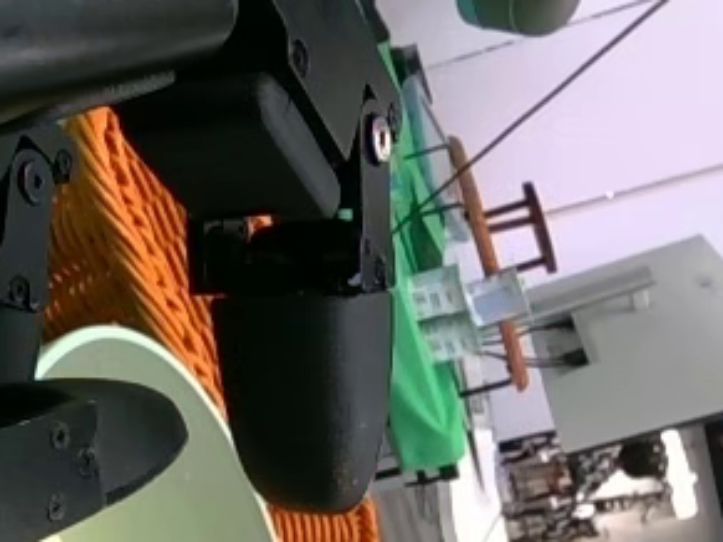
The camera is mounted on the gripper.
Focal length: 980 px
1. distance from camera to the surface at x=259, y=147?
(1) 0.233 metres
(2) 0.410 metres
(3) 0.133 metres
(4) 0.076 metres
3
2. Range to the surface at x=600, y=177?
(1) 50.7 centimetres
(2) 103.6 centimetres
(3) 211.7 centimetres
3
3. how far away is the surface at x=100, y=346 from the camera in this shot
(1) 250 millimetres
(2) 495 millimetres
1
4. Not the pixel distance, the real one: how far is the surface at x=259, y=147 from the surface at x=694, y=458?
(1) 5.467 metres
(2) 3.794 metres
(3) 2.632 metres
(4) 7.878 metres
1
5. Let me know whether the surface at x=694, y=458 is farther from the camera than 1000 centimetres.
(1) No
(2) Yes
1
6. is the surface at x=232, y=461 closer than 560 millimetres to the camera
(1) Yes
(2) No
1
